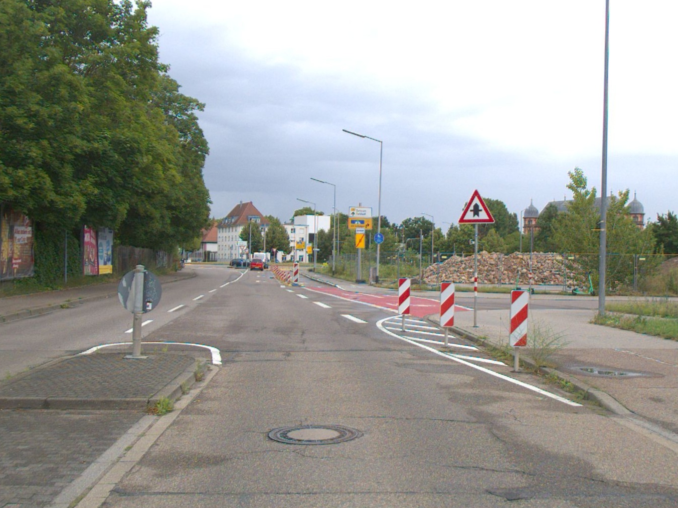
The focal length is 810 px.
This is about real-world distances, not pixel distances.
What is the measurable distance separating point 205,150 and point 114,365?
56.1 m

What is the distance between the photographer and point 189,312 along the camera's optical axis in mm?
21858

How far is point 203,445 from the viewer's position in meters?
6.50

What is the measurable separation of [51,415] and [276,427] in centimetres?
225

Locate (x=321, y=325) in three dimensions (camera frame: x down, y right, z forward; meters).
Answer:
(1.58, -0.39, 18.65)

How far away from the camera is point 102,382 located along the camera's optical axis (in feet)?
29.4

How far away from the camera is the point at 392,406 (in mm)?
8449

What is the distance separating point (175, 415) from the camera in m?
7.88

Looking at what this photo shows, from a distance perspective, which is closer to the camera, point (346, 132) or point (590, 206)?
point (590, 206)

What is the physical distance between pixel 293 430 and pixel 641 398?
4.00 m

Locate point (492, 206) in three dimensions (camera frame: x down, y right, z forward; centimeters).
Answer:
(-103, 351, 1849)

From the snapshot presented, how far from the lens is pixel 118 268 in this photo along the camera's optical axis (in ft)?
156

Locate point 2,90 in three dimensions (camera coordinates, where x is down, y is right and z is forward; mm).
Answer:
(-4804, -10351, 25120)

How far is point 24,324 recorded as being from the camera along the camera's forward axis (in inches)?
724

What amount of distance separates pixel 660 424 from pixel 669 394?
1.51 m

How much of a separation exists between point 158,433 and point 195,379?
2.81 meters

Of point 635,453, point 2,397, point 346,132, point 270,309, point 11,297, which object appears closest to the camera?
point 635,453

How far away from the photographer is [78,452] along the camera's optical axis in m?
6.43

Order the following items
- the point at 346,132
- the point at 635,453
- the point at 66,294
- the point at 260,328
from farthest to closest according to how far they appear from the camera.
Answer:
the point at 346,132 > the point at 66,294 > the point at 260,328 > the point at 635,453

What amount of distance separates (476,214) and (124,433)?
12.4 m

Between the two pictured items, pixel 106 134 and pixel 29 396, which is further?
pixel 106 134

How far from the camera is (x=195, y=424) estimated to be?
7.45 metres

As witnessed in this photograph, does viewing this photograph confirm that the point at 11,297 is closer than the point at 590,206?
Yes
